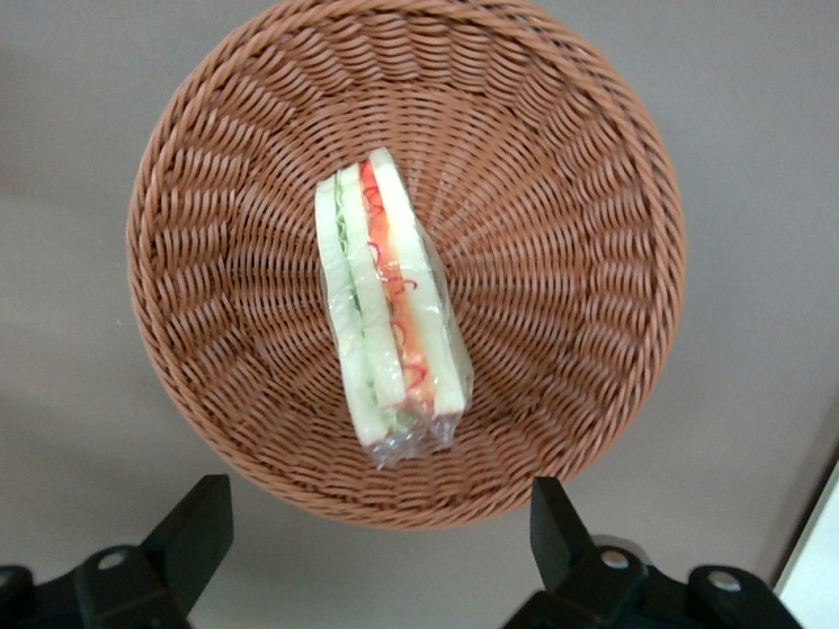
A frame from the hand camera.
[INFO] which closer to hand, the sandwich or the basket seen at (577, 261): The sandwich
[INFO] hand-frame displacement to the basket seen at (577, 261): Right by 10.5 cm, up by 6.4 cm, forward by 15.0 cm
